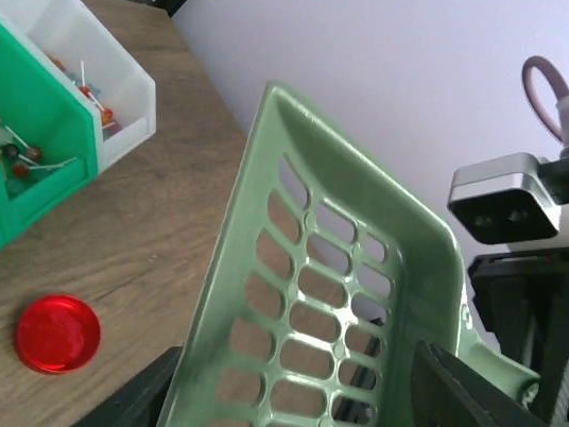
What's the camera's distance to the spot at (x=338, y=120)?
around 29.1 inches
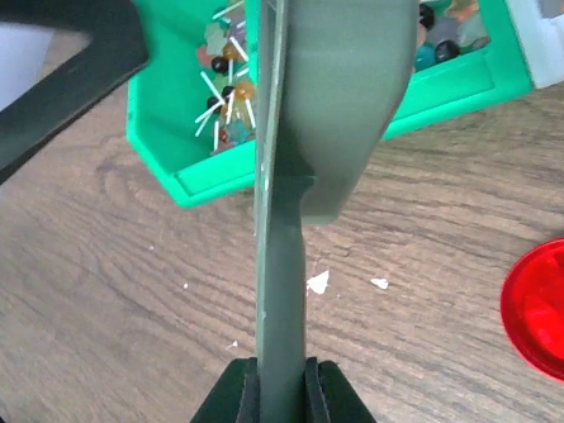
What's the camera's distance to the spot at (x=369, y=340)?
around 11.3 inches
